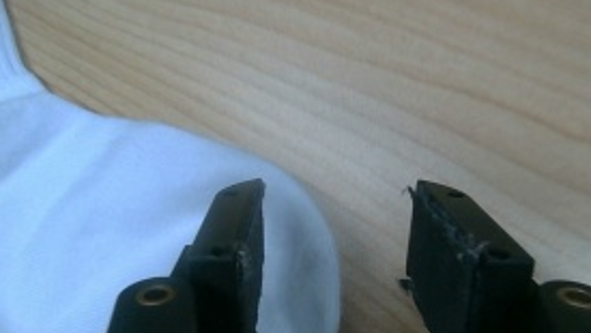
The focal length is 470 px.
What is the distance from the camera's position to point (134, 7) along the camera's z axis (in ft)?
0.597

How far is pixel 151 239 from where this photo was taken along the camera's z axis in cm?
11.8

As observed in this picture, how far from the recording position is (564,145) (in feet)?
0.432

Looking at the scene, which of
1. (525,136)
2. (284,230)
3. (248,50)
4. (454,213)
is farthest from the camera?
(248,50)

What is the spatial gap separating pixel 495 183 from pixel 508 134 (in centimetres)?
1.7

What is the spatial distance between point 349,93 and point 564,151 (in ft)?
0.209

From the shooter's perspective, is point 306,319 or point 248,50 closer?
point 306,319

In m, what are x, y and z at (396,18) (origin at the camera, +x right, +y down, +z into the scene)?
(0.034, -0.050, 0.161)

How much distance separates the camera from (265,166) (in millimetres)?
140

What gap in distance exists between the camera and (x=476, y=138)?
136 mm

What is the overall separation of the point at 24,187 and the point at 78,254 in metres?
0.033

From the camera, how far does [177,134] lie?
5.86 inches

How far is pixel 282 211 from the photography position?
0.126 m

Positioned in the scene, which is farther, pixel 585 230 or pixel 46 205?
pixel 46 205

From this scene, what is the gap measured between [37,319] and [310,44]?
0.116 m

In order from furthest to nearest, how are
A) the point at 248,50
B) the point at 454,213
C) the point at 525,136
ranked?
the point at 248,50
the point at 525,136
the point at 454,213

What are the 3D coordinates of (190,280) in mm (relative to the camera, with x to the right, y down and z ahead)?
(-17, 18, 72)

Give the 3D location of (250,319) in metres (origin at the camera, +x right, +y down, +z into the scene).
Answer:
(-0.008, 0.026, 0.078)

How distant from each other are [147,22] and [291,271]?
11.9cm

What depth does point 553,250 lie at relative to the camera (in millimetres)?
119

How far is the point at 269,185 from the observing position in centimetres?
13.6

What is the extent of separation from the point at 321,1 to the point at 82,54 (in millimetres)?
89

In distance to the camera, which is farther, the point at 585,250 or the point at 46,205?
the point at 46,205
